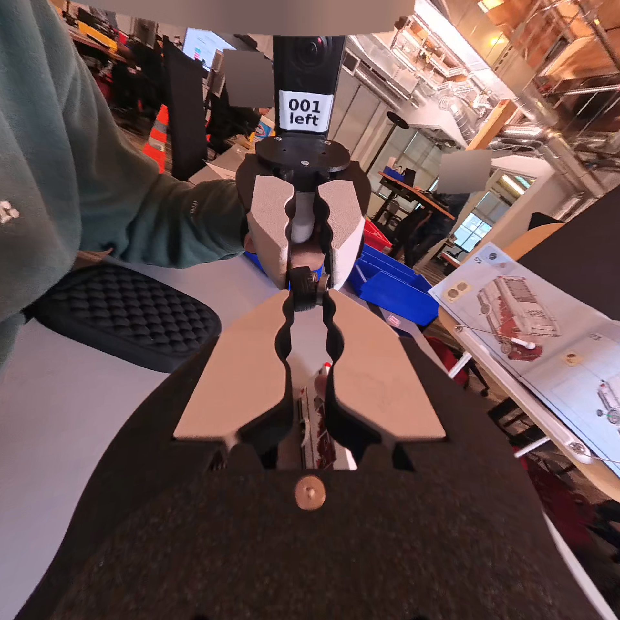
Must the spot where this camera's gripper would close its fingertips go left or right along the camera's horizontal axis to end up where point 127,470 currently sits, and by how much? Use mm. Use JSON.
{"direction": "left", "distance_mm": 39}

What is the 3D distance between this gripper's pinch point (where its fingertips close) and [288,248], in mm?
28

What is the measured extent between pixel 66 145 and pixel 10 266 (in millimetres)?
106

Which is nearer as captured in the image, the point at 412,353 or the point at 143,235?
the point at 412,353

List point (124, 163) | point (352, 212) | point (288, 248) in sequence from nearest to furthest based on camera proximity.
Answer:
point (288, 248) → point (352, 212) → point (124, 163)

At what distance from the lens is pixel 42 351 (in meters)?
0.24

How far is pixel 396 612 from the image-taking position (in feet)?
0.12

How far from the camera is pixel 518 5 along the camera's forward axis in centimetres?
292.5

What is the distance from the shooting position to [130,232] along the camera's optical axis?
0.32 m

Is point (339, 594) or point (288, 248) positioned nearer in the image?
point (339, 594)

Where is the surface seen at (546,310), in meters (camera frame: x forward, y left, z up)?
(0.369, -0.335, -0.001)

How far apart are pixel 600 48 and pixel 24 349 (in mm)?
4934

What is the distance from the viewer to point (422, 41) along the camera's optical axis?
4.10m

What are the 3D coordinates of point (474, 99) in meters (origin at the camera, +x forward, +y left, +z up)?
(3.956, -2.502, 3.194)

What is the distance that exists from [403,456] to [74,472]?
0.830 feet

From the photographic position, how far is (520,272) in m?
0.41

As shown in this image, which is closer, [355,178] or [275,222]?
[275,222]

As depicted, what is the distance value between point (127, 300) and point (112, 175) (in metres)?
0.14

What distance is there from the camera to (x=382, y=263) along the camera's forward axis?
0.91 m

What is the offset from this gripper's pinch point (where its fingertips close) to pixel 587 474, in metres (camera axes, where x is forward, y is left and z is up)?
(0.151, -0.316, -0.195)

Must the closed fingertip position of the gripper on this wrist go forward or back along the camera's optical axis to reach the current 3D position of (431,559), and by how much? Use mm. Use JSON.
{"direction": "back", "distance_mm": 103}

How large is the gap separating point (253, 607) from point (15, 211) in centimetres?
26.0

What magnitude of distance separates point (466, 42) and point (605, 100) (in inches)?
77.15

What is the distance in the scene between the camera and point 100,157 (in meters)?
0.26

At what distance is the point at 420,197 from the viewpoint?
9.862ft

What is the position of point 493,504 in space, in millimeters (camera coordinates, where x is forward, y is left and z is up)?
(51, -36, -38)

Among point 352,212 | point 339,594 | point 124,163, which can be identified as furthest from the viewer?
point 124,163
